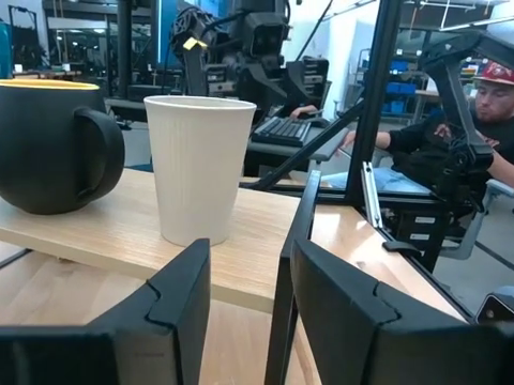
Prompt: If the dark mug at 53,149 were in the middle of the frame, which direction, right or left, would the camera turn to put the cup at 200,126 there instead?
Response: right

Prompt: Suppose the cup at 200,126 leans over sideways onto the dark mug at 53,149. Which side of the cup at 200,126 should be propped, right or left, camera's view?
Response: left

